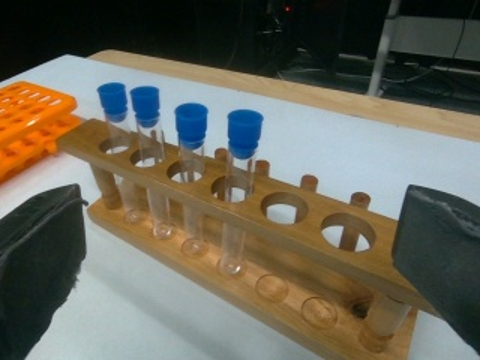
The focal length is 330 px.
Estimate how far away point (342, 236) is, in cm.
19.5
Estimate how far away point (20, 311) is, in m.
0.063
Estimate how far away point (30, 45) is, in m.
1.203
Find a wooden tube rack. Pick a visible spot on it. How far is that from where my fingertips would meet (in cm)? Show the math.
Where the fingertips would meet: at (230, 198), depth ≈ 11.2 cm
Wooden tube rack: at (305, 288), depth ≈ 20.2 cm
Forward = object depth - fingertip depth = 20.2 - 11.2 = 9.0 cm
Right of the fingertips ≈ 5.3 cm
Down from the fingertips ≈ 6.1 cm
Total distance = √(forward² + right² + down²) = √(9.0² + 5.3² + 6.1²) = 12.1 cm
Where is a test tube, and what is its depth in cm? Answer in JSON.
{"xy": [243, 120], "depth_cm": 14.6}
